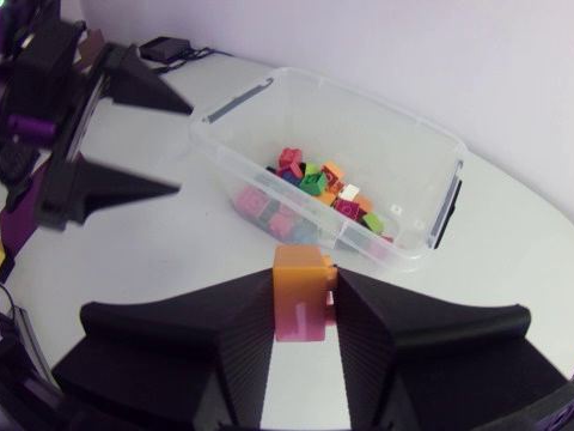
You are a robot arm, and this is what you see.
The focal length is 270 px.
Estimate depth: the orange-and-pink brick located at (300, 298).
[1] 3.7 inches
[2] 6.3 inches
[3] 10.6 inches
[1] 3.7 inches
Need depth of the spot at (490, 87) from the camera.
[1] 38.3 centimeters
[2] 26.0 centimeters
[1] 38.3 centimeters
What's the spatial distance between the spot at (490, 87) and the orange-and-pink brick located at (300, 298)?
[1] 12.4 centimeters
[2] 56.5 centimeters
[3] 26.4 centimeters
[2] 56.5 centimeters
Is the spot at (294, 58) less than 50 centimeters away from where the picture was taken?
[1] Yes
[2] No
[2] No
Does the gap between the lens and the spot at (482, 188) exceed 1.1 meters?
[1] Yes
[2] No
[2] No
